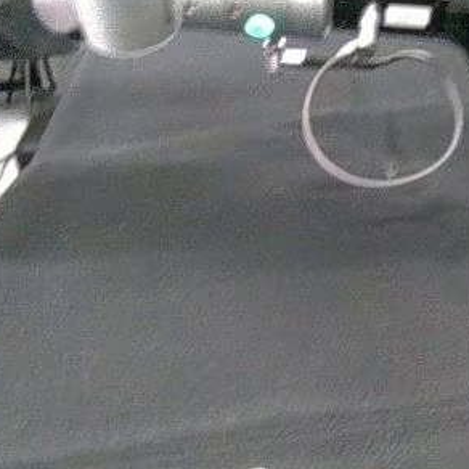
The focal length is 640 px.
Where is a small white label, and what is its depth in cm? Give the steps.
Position in the image: (402, 15)
Opposite edges: (385, 15), (431, 18)
Size in the image = sqrt((431 - 385)^2 + (18 - 15)^2) = 46 px
True size ≈ 2.2 cm
Distance from the camera = focal length * true size / size in the image = 640 * 2.2 / 46 = 30.6 cm
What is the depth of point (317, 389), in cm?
26.1
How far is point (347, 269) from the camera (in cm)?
32.1
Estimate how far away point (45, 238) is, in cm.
36.4
